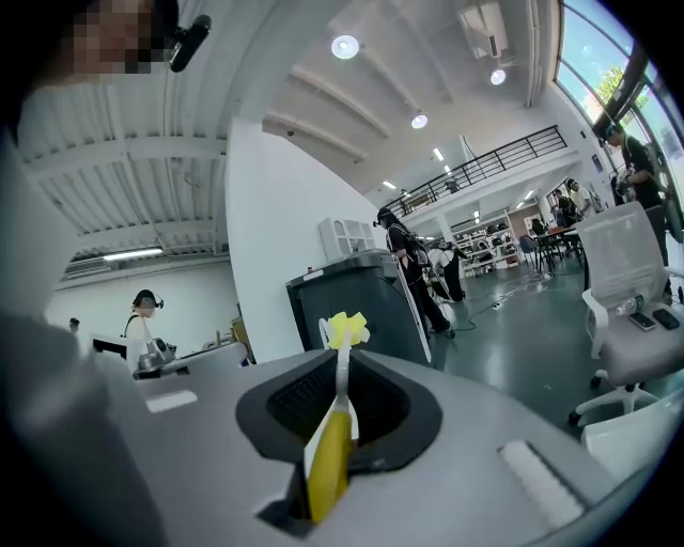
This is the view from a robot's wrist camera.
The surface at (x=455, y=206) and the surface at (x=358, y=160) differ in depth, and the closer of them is the surface at (x=455, y=206).
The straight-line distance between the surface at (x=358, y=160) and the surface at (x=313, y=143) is 2.02 m.
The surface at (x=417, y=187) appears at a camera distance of 5.07 m.
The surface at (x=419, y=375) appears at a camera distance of 0.07 m.
